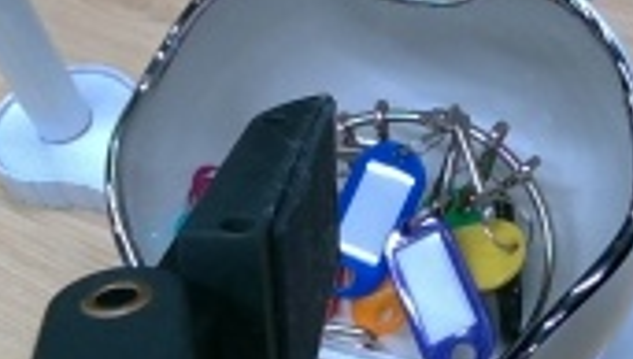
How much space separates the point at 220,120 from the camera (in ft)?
0.793

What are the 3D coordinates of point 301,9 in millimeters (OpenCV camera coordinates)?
(-4, -49, 232)

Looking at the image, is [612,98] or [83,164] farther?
[83,164]

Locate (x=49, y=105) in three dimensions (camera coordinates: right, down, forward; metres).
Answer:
(-0.093, -0.027, 0.302)

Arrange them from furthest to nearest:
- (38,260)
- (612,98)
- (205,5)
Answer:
(38,260) > (205,5) > (612,98)

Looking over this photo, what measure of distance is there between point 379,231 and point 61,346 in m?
0.171

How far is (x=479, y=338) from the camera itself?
21.3 centimetres

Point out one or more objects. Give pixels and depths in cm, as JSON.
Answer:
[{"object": "key tags", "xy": [431, 290], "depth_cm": 22.2}]

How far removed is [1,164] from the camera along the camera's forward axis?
31.1cm

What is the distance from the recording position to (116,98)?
1.063 ft

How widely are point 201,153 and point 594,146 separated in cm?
11.1

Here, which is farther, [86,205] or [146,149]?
[86,205]

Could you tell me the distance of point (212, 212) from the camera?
8.0cm

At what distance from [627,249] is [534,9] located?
2.73 inches

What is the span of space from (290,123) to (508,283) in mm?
136

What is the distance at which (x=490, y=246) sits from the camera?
0.223 m

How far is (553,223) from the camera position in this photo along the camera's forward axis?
21.8cm

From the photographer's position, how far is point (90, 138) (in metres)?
0.312
